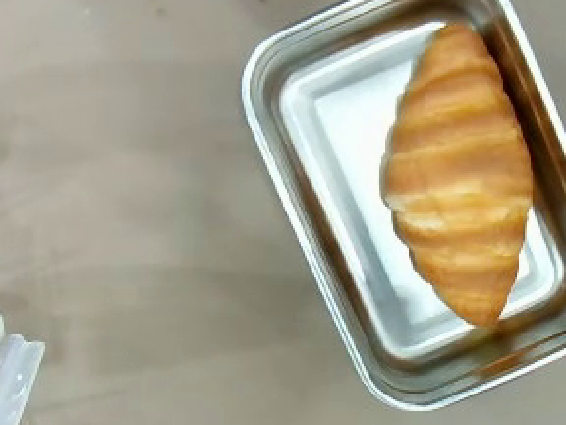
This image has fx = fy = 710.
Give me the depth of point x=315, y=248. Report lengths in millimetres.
331 millimetres.
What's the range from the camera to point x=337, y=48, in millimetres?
355 millimetres.
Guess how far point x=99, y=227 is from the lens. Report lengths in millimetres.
378 millimetres.
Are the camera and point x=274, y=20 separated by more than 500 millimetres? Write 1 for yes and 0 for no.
0
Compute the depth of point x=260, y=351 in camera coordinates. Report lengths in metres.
0.374 metres.
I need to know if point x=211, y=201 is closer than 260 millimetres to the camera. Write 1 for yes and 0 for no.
0
